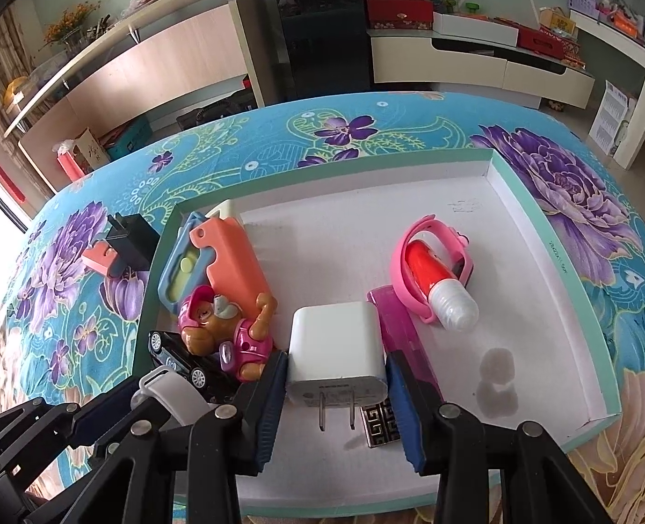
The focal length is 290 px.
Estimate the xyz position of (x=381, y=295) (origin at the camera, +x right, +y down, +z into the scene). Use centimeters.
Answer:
(3.5, 2.0, 16.8)

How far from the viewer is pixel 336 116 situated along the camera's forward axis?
0.31 meters

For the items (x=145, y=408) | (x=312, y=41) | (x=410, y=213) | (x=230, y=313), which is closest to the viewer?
(x=145, y=408)

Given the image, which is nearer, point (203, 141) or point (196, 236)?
point (196, 236)

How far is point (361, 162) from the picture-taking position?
0.724 feet

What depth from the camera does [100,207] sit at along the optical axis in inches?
12.62

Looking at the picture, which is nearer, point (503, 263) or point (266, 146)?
point (503, 263)

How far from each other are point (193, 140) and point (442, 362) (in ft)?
1.27

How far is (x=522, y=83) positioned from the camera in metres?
0.95

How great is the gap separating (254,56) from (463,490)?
1.07 metres

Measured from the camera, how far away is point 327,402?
0.362 ft

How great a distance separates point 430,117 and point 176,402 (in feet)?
1.15

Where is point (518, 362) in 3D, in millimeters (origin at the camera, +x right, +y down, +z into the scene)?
(119, 59, 136)

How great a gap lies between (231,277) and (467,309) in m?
0.13

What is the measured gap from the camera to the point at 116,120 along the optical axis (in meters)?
1.18

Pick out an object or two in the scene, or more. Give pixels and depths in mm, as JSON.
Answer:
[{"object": "turquoise floral cloth", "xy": [383, 117], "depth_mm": 296}, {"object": "white square plug charger", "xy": [336, 346], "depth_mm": 113}]

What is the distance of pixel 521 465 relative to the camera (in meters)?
0.05

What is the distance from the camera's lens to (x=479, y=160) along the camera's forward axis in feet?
0.71
